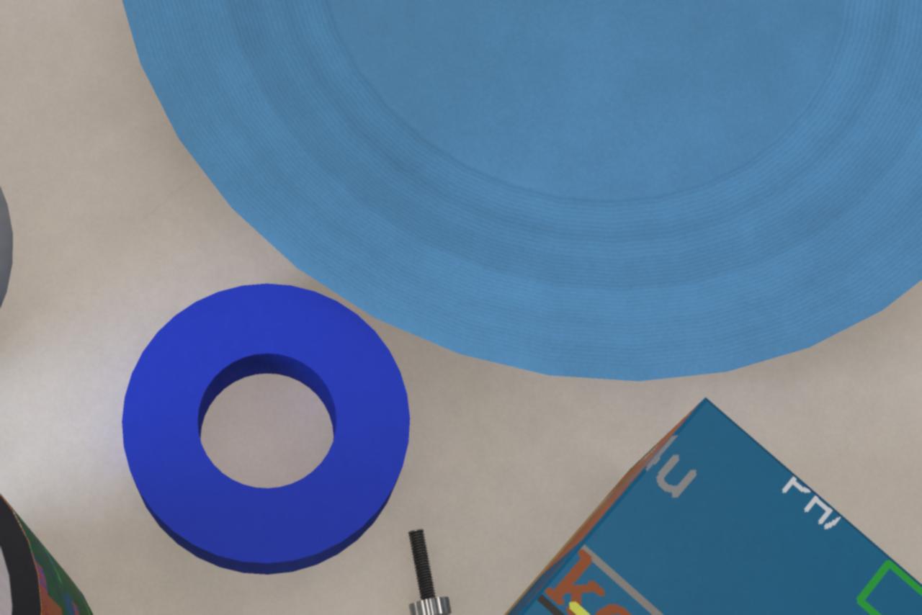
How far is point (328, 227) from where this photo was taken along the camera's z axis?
0.41 meters

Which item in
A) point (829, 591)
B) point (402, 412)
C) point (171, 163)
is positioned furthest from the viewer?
point (171, 163)

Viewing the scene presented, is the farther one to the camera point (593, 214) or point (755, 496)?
point (593, 214)

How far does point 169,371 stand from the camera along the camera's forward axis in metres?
0.39

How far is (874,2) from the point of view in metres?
0.45

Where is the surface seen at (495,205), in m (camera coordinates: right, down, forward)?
(0.009, -0.026, 0.424)

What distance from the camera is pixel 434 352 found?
1.371 feet

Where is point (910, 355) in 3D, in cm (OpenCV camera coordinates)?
(11.6, 1.2, 43.2)

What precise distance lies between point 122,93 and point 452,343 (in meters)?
0.11

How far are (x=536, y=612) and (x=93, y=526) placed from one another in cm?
12.4

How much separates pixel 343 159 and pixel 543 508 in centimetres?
9.9

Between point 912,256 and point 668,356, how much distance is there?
6.9cm

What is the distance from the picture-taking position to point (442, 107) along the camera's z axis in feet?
1.42

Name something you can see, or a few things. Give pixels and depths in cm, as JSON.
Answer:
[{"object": "bolt", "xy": [425, 580], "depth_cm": 39.5}]

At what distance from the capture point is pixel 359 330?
39.8 cm

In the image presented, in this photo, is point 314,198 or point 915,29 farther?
point 915,29

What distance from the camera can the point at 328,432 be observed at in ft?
1.34

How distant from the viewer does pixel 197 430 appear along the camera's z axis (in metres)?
0.39
